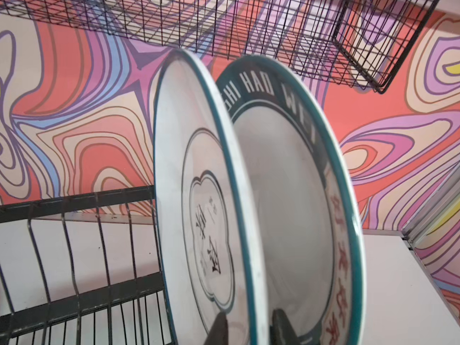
The approach depth from the fingertips to the cloud-outline plate at (200, 214) is about 8.1cm.
With respect to the fingers, the cloud-outline plate at (200, 214) is located on the left.
